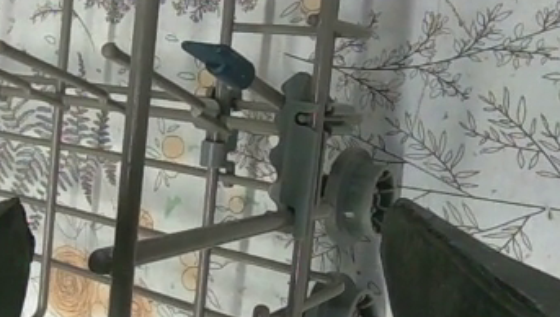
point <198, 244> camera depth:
0.167 m.
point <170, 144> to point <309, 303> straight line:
0.130 m.
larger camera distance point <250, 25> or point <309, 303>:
Point <250, 25>.
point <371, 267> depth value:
0.282 m.
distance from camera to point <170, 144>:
0.328 m.
